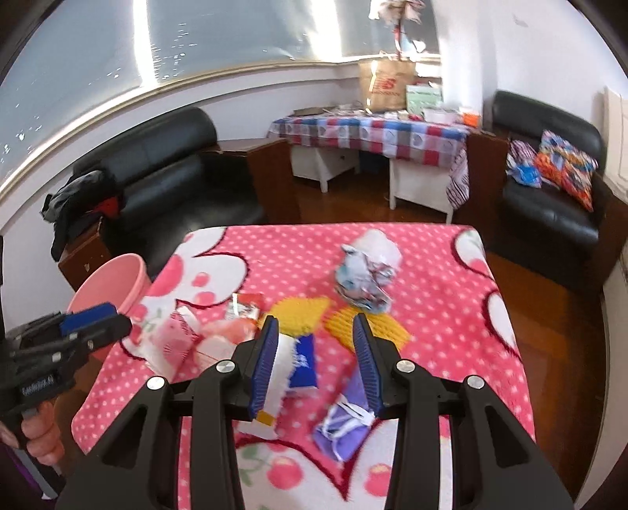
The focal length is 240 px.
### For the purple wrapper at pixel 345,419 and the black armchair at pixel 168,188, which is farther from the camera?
black armchair

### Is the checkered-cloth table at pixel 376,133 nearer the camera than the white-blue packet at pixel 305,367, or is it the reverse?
white-blue packet

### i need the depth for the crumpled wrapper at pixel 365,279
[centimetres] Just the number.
21.5

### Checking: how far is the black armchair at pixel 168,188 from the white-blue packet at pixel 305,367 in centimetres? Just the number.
110.8

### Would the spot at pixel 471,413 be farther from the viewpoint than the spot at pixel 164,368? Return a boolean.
false

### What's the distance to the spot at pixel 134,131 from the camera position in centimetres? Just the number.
84.8

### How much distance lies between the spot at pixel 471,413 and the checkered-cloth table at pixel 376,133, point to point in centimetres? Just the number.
128.6

